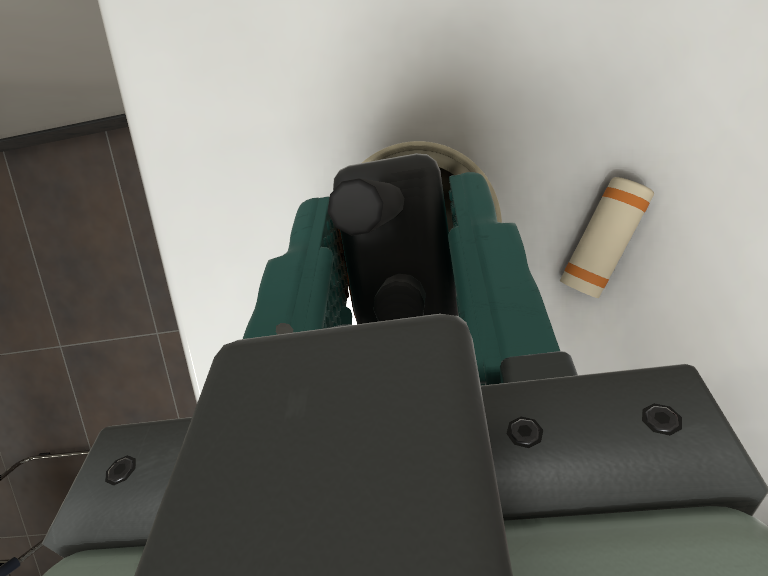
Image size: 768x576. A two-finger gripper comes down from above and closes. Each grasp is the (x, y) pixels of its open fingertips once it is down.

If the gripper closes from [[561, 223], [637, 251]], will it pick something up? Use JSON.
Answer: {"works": true}

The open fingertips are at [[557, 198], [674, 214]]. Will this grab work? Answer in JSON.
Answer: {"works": true}

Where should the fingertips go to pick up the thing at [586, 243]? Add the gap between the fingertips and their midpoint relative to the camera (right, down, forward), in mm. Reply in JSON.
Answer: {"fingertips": [[565, 222], [634, 251]], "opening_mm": 47, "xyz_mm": [136, -32, 306]}

